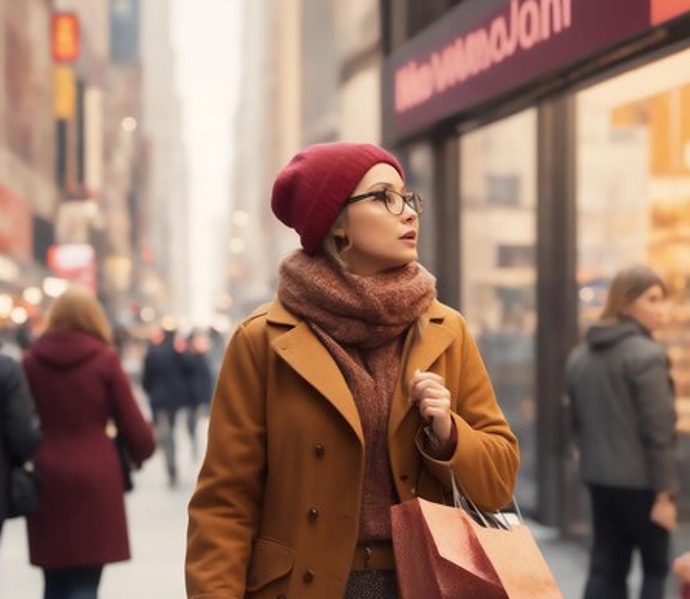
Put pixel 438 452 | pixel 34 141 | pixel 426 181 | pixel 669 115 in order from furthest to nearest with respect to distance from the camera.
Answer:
1. pixel 34 141
2. pixel 426 181
3. pixel 669 115
4. pixel 438 452

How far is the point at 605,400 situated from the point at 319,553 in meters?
4.26

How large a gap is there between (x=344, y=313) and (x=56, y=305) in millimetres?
4085

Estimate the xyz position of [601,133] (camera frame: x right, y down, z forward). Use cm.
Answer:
(166, -108, 1088)

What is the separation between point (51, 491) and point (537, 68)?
3.18 metres

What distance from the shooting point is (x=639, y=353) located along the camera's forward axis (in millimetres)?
7296

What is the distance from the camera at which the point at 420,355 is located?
11.4 ft

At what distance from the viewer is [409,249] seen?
3.51 metres

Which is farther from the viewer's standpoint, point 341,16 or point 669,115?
point 341,16

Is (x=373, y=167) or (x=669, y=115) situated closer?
(x=373, y=167)

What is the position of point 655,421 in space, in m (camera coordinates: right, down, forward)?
(1.34, 0.53, 7.22)

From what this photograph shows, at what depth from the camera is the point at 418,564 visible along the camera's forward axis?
10.7 ft

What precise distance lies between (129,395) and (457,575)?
14.1 ft

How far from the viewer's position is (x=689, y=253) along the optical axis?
962cm

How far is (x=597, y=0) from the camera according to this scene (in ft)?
24.2

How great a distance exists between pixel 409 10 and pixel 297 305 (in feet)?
27.7

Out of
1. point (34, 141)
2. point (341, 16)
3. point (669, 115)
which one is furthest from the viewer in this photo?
point (34, 141)

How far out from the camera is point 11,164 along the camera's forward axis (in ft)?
164

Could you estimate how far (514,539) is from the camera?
10.7 ft

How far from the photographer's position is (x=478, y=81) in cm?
955

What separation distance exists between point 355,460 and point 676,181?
687 centimetres

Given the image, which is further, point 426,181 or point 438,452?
point 426,181

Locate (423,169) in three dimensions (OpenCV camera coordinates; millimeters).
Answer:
(567, -942, 12156)
